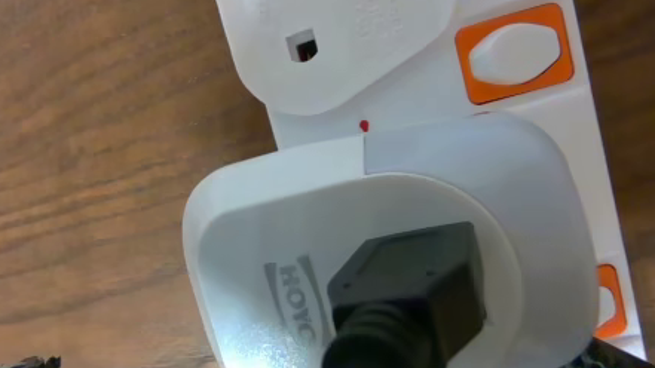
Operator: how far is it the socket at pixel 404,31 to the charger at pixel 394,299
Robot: 68mm
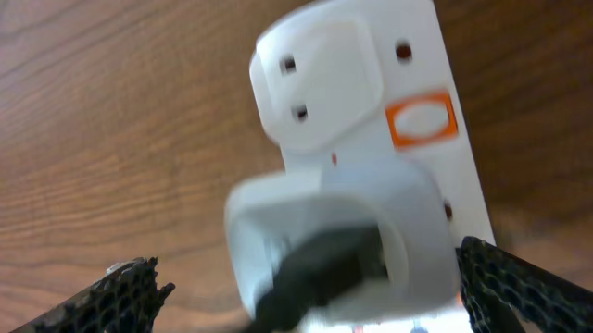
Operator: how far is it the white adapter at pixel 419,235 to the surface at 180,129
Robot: 145mm
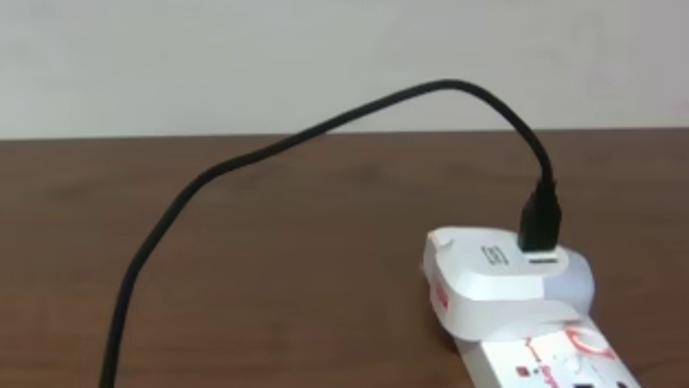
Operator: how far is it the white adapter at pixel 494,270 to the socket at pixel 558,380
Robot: 54mm
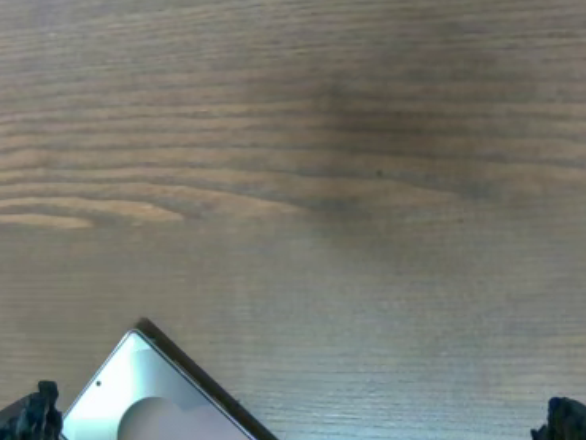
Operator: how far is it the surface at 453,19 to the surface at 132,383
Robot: 281mm
